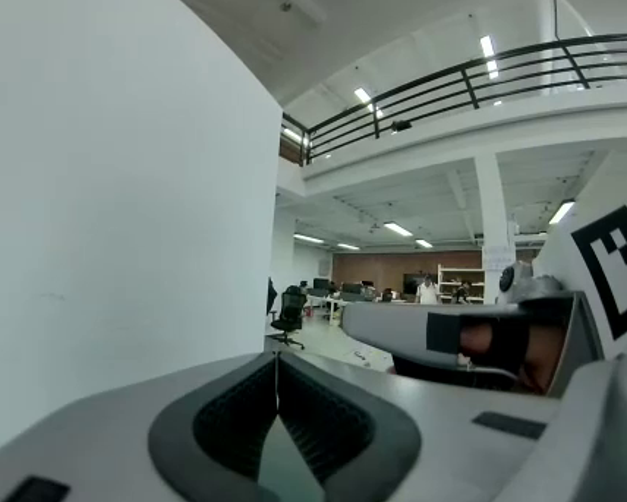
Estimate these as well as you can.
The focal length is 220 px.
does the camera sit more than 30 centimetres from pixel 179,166 yes
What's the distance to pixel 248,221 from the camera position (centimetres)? I'd say 86.8 centimetres.
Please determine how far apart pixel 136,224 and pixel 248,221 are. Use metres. Roughly 0.422 metres in a straight line.
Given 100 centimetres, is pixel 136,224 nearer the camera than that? yes
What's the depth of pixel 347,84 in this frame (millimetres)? Approximately 4846 millimetres.
